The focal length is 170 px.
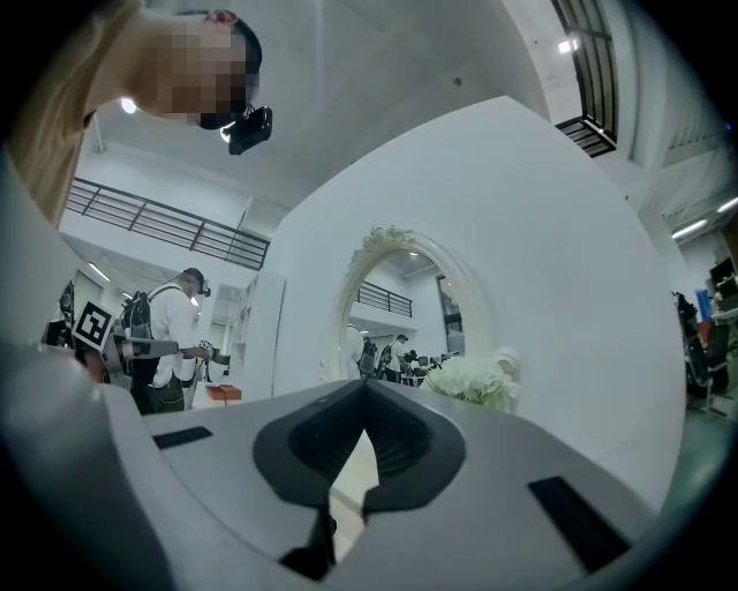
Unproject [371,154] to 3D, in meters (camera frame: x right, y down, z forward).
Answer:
(0.025, -0.946, 0.986)

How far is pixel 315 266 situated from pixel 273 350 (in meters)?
0.820

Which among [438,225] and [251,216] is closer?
[438,225]

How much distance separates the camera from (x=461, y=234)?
41.1 centimetres

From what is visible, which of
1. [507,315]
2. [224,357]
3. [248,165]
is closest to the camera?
[507,315]

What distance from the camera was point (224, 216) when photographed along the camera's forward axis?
3300mm

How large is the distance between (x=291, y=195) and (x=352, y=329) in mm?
5194

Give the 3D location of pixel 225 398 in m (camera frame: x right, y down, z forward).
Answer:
(-1.216, 0.887, 1.103)

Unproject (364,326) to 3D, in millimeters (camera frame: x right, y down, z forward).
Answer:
(-12, 112, 615)

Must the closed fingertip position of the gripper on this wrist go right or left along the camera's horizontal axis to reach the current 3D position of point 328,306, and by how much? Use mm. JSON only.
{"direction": "left", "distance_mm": 189}

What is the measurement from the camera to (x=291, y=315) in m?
1.205

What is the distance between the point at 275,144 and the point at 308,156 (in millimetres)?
864

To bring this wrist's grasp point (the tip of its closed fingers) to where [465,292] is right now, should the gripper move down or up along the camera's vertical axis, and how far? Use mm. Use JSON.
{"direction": "up", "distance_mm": 57}

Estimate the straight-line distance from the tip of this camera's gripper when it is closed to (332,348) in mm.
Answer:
571

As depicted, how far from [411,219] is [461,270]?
0.980ft

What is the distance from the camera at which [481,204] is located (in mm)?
383

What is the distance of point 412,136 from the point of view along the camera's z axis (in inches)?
27.71

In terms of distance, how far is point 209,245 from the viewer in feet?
9.523

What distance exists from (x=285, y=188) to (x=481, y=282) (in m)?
5.397

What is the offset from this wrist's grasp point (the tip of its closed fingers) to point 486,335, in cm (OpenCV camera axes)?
(23.8, 2.7, 19.3)

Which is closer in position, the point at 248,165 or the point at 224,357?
the point at 224,357

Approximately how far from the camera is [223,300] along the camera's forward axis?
9.928 ft

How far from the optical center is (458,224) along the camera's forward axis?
0.425 m

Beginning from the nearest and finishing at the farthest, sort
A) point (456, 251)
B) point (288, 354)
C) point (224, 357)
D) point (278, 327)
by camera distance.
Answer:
point (456, 251) < point (288, 354) < point (278, 327) < point (224, 357)

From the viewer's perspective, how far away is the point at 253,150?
299.0cm

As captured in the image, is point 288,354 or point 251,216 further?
point 251,216

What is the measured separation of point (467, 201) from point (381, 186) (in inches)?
19.33
